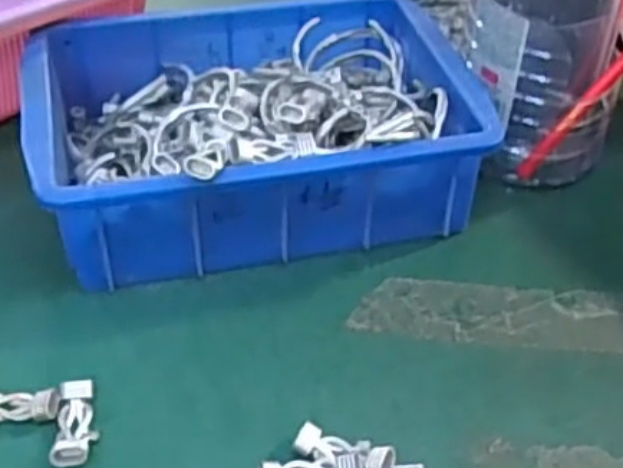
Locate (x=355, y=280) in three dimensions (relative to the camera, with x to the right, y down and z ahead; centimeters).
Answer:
(2.4, 2.5, 46.3)

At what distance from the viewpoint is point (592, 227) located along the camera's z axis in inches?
20.27

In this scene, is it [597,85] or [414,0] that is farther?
[414,0]

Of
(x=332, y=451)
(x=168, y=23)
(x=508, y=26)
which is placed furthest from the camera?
(x=168, y=23)

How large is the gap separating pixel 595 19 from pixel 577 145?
0.251 feet

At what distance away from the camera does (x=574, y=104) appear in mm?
505

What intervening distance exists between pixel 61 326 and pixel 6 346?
1.08 inches

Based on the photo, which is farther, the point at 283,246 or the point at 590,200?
the point at 590,200

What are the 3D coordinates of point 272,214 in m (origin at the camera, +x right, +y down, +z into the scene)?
(-0.021, -0.010, 0.447)

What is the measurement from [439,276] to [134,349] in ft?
0.556

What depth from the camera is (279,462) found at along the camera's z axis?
1.197ft

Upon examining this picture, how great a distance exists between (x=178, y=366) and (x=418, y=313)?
0.126 m

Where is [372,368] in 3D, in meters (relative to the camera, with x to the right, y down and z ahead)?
(0.030, 0.066, 0.417)

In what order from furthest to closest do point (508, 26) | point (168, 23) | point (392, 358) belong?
1. point (168, 23)
2. point (508, 26)
3. point (392, 358)

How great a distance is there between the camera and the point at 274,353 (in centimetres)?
42.3

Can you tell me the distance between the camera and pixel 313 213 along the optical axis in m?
0.453

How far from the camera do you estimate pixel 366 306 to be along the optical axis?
448mm

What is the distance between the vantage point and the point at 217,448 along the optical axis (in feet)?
1.243

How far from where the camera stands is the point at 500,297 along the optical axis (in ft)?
1.489

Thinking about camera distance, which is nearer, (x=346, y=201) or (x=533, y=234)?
(x=346, y=201)

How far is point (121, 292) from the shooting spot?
452mm

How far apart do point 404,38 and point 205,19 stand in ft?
0.417

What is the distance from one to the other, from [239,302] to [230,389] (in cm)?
5.9
